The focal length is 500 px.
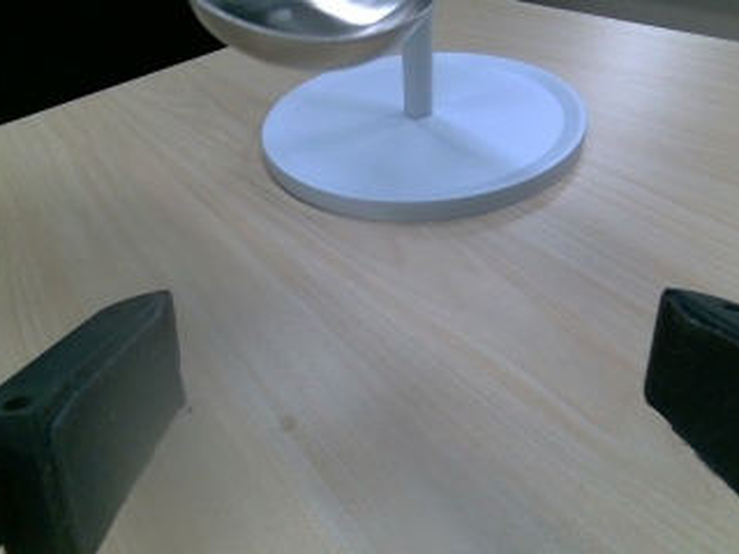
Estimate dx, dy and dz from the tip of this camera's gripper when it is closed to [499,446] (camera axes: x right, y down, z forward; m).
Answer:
(0.036, 0.051, 0.056)

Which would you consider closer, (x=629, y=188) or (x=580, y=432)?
(x=580, y=432)

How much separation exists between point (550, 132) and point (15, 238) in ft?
1.049

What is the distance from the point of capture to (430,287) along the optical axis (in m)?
0.227

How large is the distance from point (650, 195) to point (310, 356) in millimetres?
194

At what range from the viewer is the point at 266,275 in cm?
24.4

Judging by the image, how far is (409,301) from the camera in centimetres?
22.2

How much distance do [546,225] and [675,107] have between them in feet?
0.519

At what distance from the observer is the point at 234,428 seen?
18.4 centimetres

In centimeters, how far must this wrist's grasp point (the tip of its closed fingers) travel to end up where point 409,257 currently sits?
13.2

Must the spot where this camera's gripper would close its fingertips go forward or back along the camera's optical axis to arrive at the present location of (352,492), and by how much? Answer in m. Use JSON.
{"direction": "forward", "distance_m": 0.050}

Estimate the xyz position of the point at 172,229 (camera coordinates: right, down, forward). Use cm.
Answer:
(-11.1, -2.7, 28.0)

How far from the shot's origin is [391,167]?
0.284 metres

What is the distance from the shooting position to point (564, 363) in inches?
7.50

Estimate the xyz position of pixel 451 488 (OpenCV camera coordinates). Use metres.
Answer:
(0.026, 0.067, 0.160)

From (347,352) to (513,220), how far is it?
11.4cm

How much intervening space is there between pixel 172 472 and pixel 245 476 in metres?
0.027

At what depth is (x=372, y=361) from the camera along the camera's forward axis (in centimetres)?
20.0

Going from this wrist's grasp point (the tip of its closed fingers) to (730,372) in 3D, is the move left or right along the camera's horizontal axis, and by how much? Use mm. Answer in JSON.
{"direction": "right", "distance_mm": 45}

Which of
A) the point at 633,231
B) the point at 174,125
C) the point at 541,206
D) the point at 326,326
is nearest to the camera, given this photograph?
the point at 326,326

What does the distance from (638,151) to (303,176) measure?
0.195 meters

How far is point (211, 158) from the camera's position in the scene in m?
0.337

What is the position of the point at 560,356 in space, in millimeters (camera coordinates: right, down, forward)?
(73, 31, 193)

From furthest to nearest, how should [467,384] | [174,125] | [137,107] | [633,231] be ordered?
[137,107], [174,125], [633,231], [467,384]

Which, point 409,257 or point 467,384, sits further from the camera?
point 409,257

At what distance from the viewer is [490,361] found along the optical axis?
194 mm

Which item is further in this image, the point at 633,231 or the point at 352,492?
the point at 633,231
